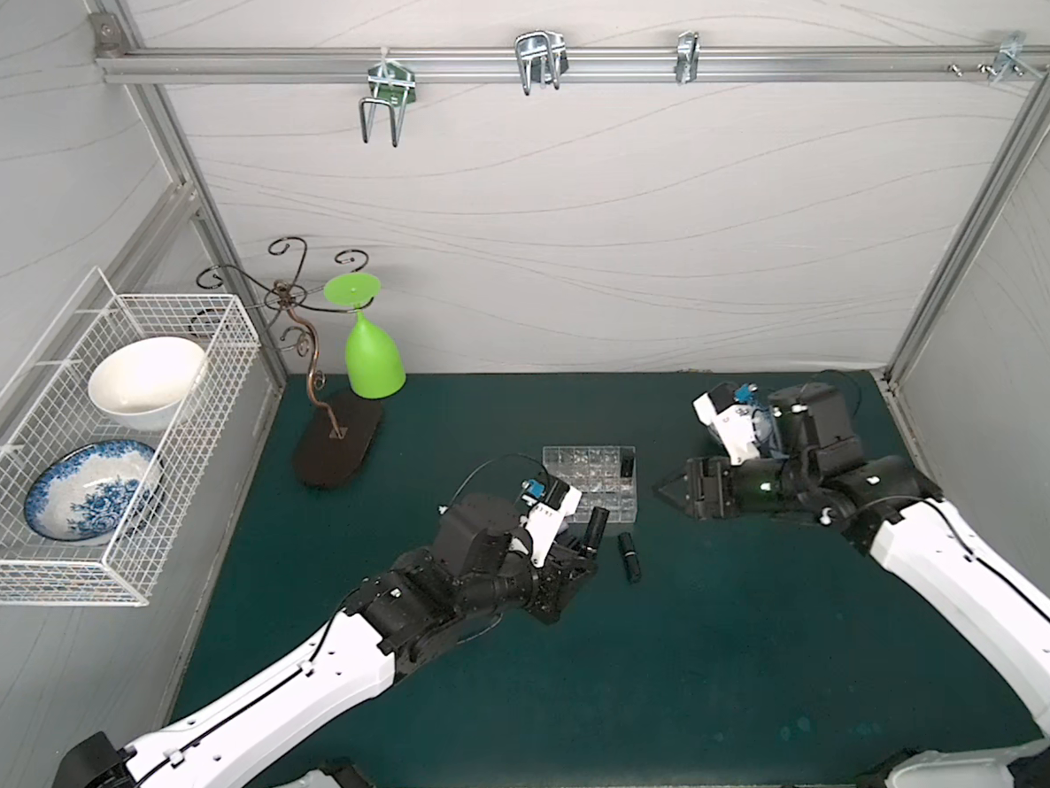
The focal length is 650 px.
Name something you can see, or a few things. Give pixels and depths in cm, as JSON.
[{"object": "right black cable", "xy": [799, 787], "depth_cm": 74.6}, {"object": "dark metal cup stand", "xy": [332, 451], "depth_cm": 110.1}, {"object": "green plastic goblet", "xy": [375, 370], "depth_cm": 94.4}]
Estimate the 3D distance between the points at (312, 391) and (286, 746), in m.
0.64
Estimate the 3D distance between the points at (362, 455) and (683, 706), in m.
0.64
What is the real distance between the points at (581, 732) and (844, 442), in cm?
49.5
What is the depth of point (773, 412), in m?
0.63
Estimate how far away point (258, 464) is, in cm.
109.6
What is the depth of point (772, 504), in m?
0.66
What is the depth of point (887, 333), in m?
1.21
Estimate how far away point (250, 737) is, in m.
0.45
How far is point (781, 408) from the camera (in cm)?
62.8
